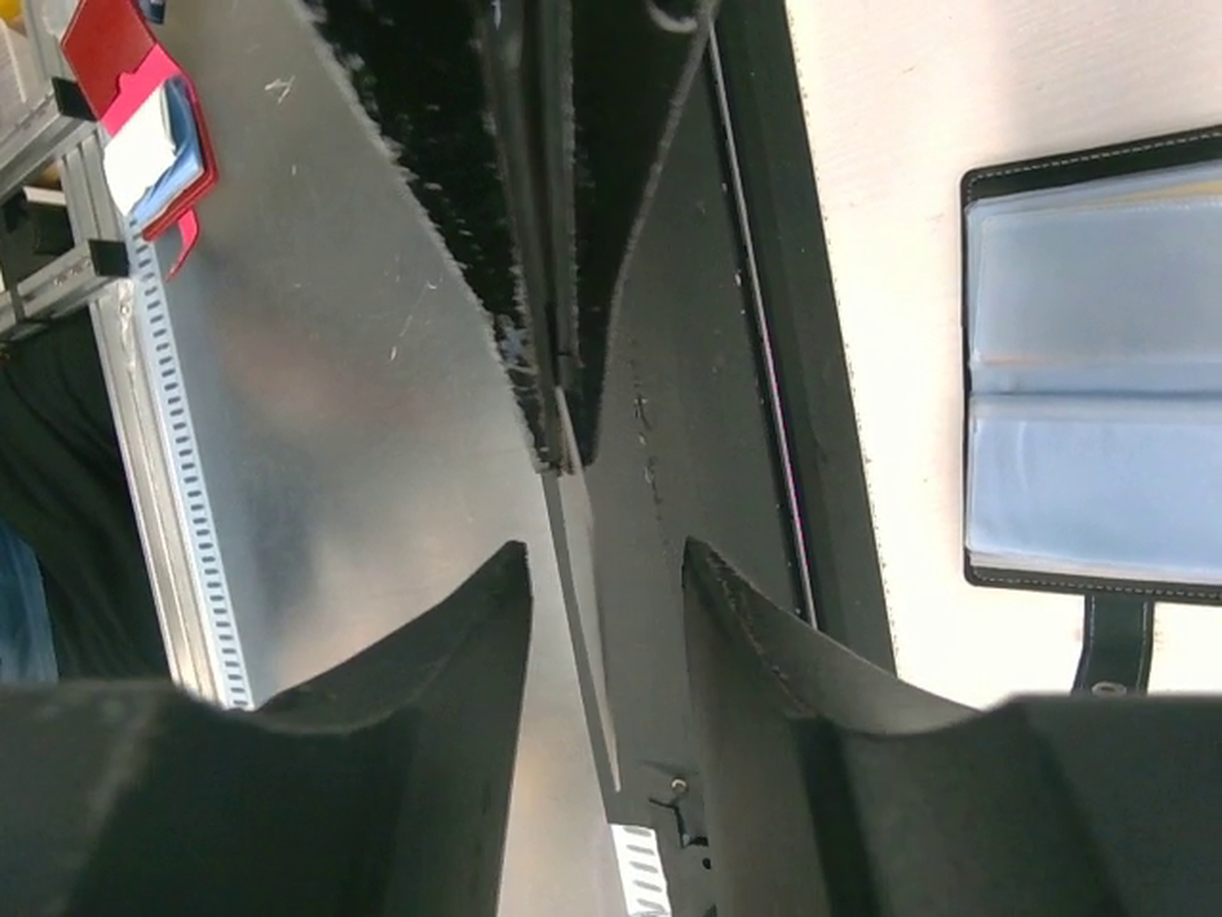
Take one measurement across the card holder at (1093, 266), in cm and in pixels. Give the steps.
Real span ≈ 15.7 cm
Edges: (1091, 151), (1091, 595)
Apparent span = 595 - 151 = 444 px
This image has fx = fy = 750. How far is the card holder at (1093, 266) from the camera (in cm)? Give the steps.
Depth = focal length * real span / apparent span = 750 * 15.7 / 444 = 26.5 cm
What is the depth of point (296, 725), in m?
0.063
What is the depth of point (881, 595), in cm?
31.7
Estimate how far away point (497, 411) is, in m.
0.409
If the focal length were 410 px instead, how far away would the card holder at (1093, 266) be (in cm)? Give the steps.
Depth = focal length * real span / apparent span = 410 * 15.7 / 444 = 14.5 cm
